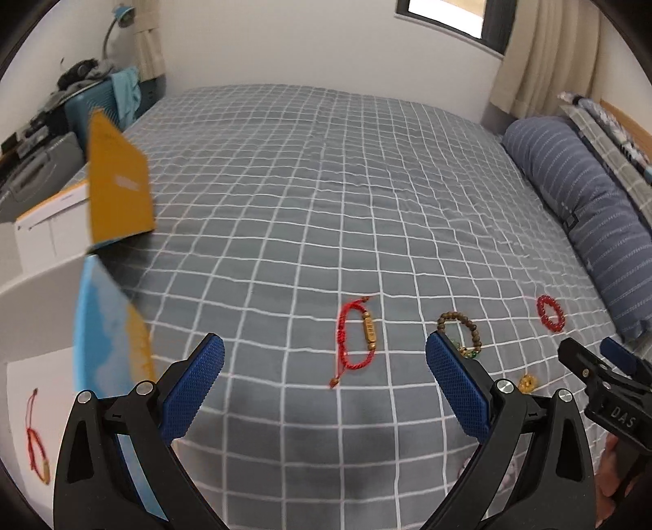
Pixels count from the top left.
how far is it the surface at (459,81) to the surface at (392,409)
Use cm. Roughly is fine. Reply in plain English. As the crow flies, the surface at (459,81) to the surface at (392,409) is 116 centimetres.
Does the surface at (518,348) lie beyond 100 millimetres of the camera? Yes.
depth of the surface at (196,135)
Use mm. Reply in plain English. The surface at (196,135) appears at a camera distance of 576 millimetres.
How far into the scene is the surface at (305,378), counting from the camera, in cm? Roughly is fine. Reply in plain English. In camera coordinates, the surface at (305,378) has a depth of 21 centimetres.
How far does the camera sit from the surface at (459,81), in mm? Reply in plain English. The depth of the surface at (459,81) is 714 millimetres.
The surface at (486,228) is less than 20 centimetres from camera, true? No.
